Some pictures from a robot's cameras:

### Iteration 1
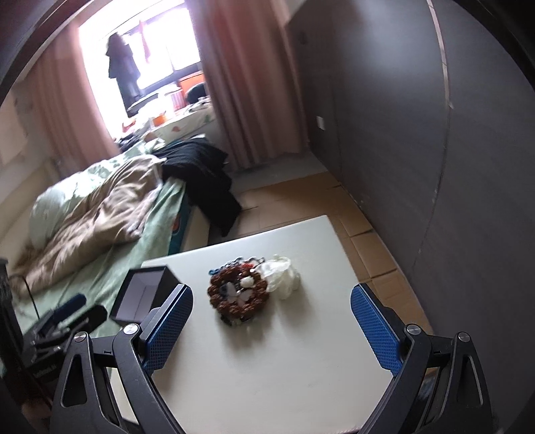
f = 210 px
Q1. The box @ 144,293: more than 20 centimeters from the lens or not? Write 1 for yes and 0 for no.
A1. 1


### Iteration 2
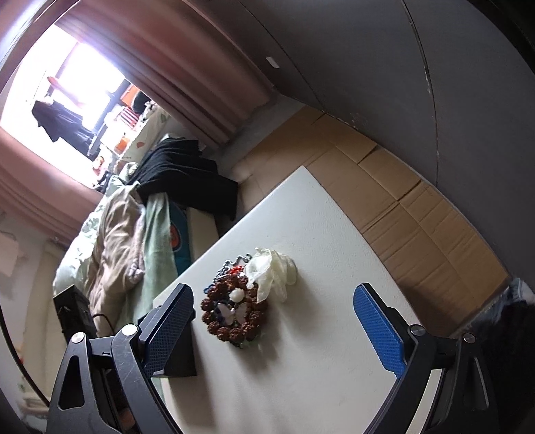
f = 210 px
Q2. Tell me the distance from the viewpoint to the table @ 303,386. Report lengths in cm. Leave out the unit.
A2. 16.1

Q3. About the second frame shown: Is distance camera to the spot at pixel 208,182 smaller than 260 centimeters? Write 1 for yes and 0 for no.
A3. 1

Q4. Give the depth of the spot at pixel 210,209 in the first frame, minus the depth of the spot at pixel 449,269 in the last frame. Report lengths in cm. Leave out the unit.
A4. 63.7


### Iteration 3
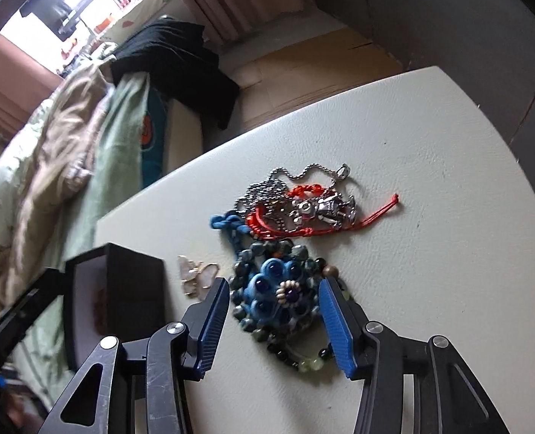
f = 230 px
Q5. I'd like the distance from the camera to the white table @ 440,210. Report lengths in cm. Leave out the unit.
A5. 11.3

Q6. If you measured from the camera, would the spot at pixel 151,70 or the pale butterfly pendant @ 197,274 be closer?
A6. pale butterfly pendant @ 197,274

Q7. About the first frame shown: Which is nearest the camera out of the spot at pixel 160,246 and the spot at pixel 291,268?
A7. spot at pixel 291,268

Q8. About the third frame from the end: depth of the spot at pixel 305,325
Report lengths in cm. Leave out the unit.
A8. 24.8

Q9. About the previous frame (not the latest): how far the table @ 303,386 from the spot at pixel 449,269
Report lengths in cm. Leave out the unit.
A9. 53.9

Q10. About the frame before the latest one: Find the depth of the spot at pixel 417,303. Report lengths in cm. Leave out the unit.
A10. 43.7

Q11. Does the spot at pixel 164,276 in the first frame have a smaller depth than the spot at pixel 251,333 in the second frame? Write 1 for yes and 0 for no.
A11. 0

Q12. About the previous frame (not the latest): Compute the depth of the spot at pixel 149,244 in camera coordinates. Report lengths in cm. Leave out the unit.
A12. 59.2

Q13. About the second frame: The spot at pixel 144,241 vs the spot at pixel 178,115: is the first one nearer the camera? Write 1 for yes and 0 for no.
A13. 1

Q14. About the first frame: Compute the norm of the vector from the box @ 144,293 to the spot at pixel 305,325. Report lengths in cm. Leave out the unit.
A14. 32.2

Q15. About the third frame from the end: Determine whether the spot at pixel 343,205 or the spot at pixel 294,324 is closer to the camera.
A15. spot at pixel 294,324

